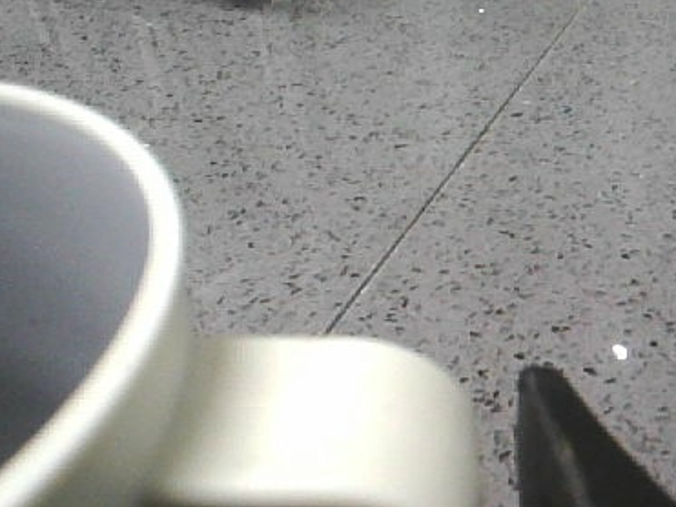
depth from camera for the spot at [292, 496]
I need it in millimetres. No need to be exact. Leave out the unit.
72
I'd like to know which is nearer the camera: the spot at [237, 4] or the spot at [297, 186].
spot at [297, 186]
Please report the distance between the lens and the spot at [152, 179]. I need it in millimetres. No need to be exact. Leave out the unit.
85
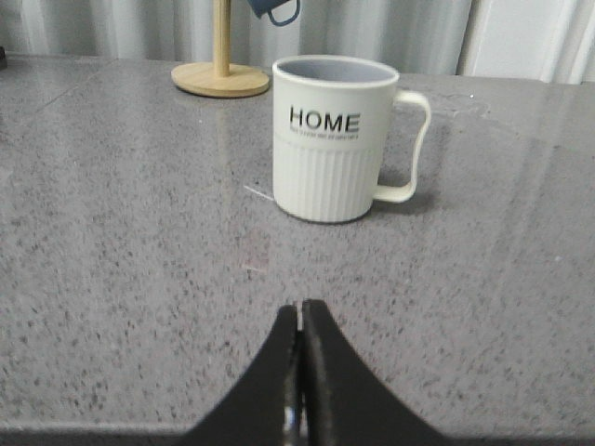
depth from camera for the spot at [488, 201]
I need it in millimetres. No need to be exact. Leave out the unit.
369
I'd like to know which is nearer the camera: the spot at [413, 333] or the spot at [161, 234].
spot at [413, 333]
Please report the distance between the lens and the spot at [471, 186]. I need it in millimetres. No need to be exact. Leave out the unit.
391
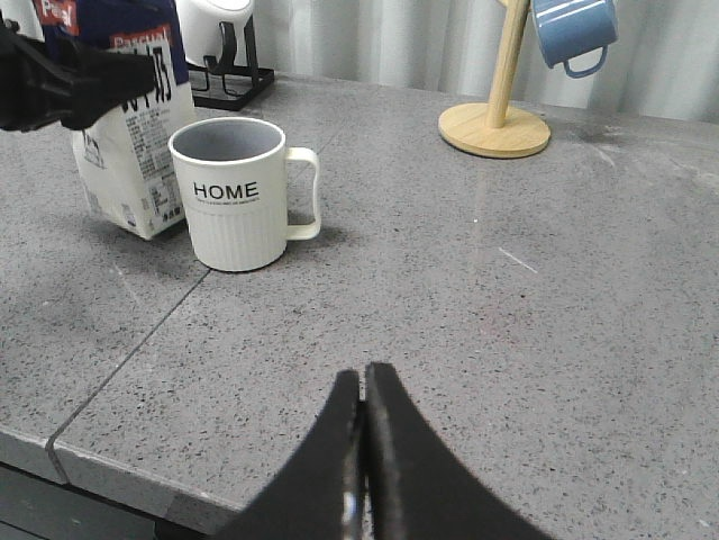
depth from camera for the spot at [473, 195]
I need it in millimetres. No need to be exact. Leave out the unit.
538
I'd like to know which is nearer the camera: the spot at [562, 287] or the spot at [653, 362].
spot at [653, 362]
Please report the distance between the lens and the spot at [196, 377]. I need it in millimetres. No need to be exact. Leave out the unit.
346
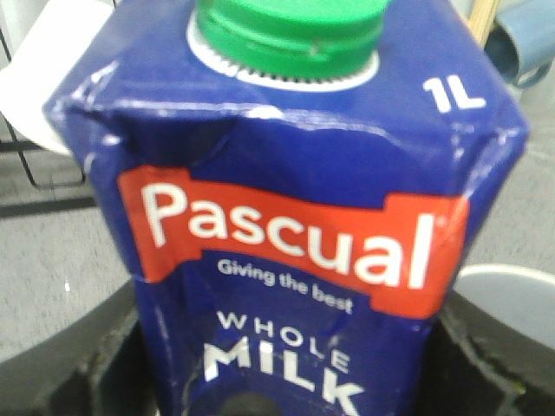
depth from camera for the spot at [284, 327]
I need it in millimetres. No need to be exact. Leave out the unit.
75
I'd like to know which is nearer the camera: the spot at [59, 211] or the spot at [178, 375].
spot at [178, 375]
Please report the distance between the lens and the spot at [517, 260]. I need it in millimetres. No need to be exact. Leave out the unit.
340
